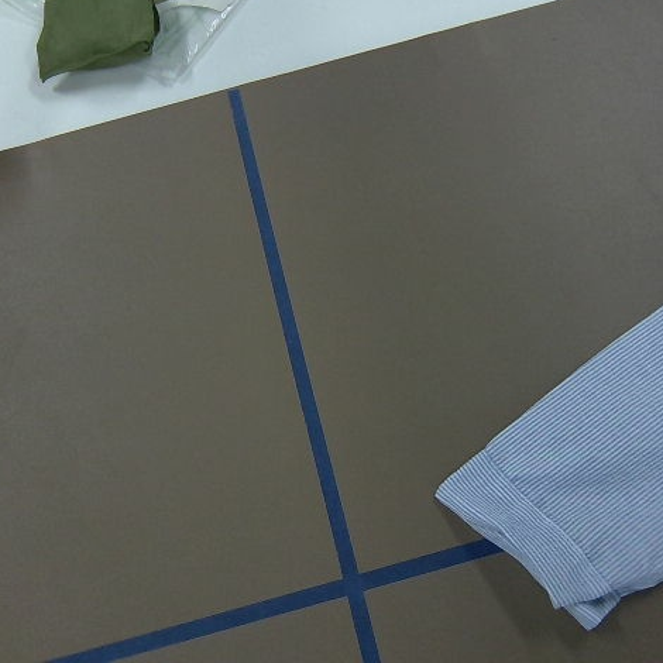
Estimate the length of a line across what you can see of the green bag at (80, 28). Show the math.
Actual span ≈ 12.5 cm
Opposite edges: (40, 37), (157, 12)
Span in pixels = √((157 − 40)² + (37 − 12)²) = 120 px
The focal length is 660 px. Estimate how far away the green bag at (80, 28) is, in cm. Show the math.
Depth = focal length × actual span / span in pixels = 660 × 12.5 / 120 = 68.8 cm
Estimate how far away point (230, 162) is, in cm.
52.0
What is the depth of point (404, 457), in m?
0.42
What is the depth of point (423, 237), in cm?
48.1
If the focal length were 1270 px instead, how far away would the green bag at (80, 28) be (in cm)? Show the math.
Depth = focal length × actual span / span in pixels = 1270 × 12.5 / 120 = 132.3 cm
